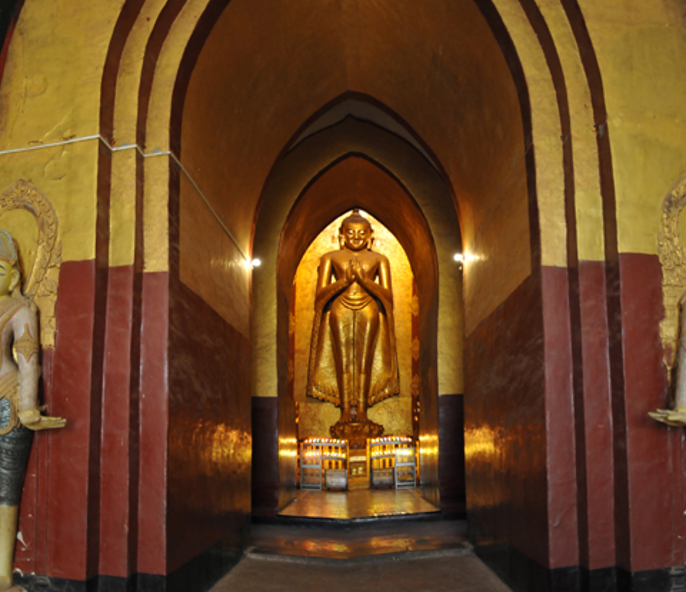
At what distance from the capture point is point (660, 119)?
357cm

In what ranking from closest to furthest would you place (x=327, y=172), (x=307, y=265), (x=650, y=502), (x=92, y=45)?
1. (x=650, y=502)
2. (x=92, y=45)
3. (x=327, y=172)
4. (x=307, y=265)

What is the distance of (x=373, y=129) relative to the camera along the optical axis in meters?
7.66

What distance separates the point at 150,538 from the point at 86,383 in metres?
0.98

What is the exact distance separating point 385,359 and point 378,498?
8.47ft

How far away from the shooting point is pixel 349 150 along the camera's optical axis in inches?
310

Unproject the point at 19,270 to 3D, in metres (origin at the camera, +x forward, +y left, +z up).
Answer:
(3.50, 1.86, 0.14)

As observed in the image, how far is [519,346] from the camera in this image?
392 cm

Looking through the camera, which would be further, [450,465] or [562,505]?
[450,465]

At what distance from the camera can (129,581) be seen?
11.0 ft

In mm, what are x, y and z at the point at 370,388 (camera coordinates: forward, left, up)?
(9423, -444, -1461)

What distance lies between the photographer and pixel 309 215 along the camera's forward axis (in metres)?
8.57

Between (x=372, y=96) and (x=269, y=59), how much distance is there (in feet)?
5.39

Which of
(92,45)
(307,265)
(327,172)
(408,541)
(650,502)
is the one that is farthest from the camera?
(307,265)

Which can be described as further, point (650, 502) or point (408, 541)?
point (408, 541)

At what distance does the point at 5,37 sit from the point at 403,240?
19.9 ft

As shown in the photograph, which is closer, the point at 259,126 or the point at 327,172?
the point at 259,126

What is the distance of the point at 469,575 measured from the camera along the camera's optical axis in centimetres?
434

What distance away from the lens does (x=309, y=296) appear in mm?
9996

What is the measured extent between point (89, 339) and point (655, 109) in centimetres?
357

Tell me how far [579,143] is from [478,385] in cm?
211

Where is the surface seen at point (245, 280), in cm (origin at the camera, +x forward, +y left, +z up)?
(550, 89, 13)

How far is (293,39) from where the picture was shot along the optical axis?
17.1ft
